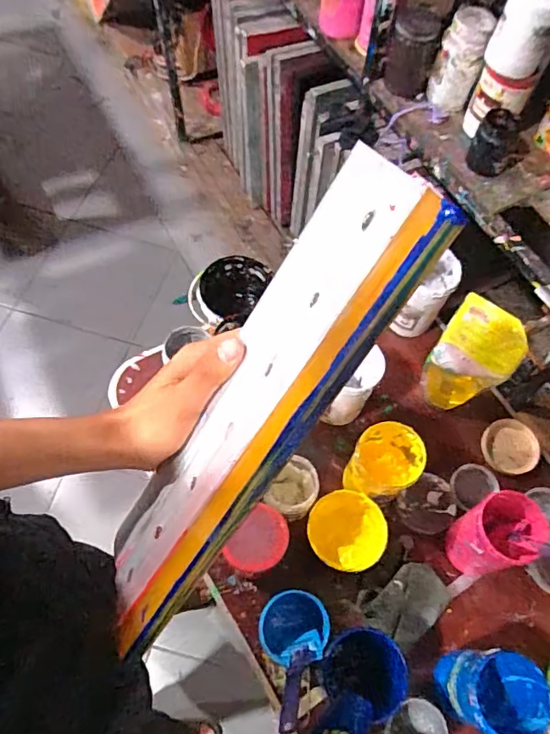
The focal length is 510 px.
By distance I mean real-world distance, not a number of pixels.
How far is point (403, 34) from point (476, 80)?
16.9 cm

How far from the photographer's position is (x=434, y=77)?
3.541ft

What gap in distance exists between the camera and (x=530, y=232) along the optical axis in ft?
3.676

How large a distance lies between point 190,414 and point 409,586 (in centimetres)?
52.3

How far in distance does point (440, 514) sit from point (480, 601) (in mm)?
137

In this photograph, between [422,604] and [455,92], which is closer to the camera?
[422,604]

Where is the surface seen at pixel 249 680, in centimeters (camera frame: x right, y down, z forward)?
(-5.3, 70.8, 110.8)

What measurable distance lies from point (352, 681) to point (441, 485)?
34.2cm

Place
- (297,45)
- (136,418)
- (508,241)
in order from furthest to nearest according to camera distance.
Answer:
(297,45)
(508,241)
(136,418)

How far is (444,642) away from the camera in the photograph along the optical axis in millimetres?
708

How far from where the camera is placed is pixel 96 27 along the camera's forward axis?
2.368m

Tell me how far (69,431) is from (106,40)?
246.9cm

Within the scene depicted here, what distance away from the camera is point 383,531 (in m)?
0.701

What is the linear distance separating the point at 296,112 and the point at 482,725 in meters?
1.458

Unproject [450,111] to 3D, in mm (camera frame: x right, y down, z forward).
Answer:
(372, -528, 1077)

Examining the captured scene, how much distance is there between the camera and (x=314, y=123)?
1348 millimetres

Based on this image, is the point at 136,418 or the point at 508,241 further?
the point at 508,241

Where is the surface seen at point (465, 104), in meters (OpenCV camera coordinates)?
(0.397, -0.533, 1.057)

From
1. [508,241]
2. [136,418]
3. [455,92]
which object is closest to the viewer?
[136,418]

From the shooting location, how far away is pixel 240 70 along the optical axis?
1446 mm

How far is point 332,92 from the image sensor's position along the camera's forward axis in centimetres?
124.6

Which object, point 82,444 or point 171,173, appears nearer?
point 82,444

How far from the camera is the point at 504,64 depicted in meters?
0.942
